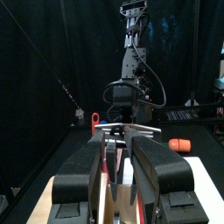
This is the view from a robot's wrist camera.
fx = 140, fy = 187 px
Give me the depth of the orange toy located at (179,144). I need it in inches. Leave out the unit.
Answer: 20.4
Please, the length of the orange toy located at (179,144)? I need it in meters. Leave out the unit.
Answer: 0.078
